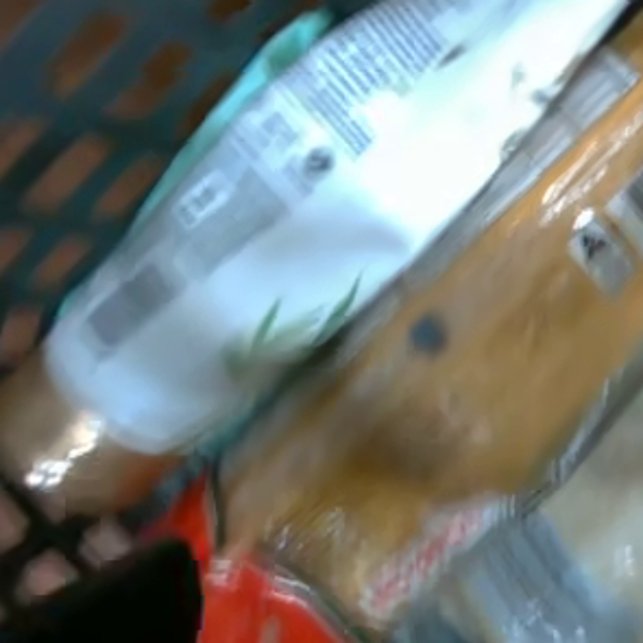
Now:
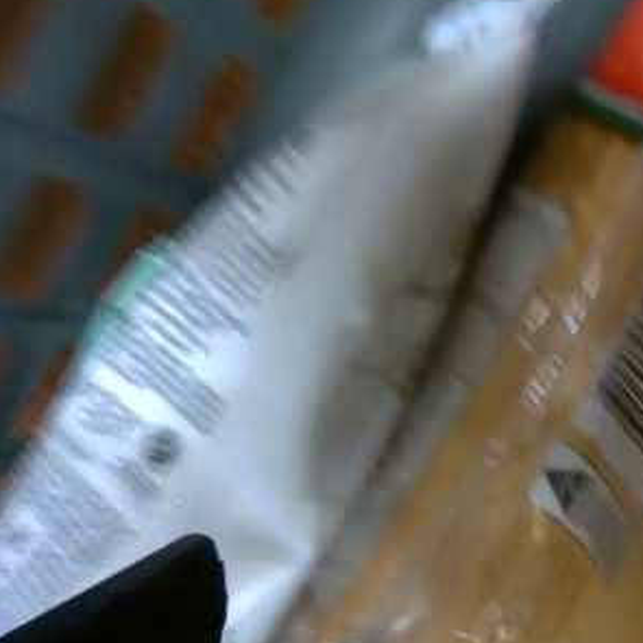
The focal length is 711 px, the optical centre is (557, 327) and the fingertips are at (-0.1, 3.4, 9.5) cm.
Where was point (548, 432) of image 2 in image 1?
[587, 211]
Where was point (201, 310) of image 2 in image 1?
[365, 71]
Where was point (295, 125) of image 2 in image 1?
out of view
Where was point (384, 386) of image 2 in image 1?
[498, 154]
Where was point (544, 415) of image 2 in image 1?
[587, 199]
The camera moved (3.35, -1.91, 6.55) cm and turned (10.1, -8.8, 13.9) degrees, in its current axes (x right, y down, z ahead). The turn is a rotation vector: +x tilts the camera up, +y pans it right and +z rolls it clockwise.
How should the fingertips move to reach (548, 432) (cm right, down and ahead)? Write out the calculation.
In image 1: (587, 211)
Lens distortion: small
Corrected for the turn = (587, 211) rotated by (-10.1, 8.8, -13.9) degrees = (682, 318)
Parallax in x = 682 - 548 = 134 px
Pixels from centre = 682 - 557 = 125 px
Depth = (focal length * move right - pixels from centre * move ahead) / parallax = (711 * 3.35 - 125 * 6.55) / 134 = (2381.85 - 818.75) / 134 = 1563.1 / 134 = 11.7 cm
Right of the camera = (x - centre x) * depth / focal length = (548 - 557) * 11.7 / 711 = -0.1 cm
Down from the camera = (y - centre y) * depth / focal length = (432 - 327) * 11.7 / 711 = 1.7 cm
Offset = (right, down, depth) - fingertips = (-0.1, 1.7, 11.7) - (-0.1, 3.4, 9.5) = (0.0, -1.7, 2.2) cm
Between the fingers? no
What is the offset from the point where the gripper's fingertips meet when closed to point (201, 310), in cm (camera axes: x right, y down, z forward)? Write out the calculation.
In image 1: (365, 71)
Lens distortion: small
Corrected for the turn = (365, 71) rotated by (-10.1, 8.8, -13.9) degrees = (446, 247)
Parallax in x = 446 - 201 = 245 px
Pixels from centre = 446 - 557 = -111 px
Depth = (focal length * move right - pixels from centre * move ahead) / parallax = (711 * 3.35 - (-111) * 6.55) / 245 = (2381.85 - (-727.05)) / 245 = 3108.9 / 245 = 12.7 cm
Right of the camera = (x - centre x) * depth / focal length = (201 - 557) * 12.7 / 711 = -6.4 cm
Down from the camera = (y - centre y) * depth / focal length = (310 - 327) * 12.7 / 711 = -0.3 cm
Offset = (right, down, depth) - fingertips = (-6.4, -0.3, 12.7) - (-0.1, 3.4, 9.5) = (-6.3, -3.7, 3.2) cm
Between the fingers? no
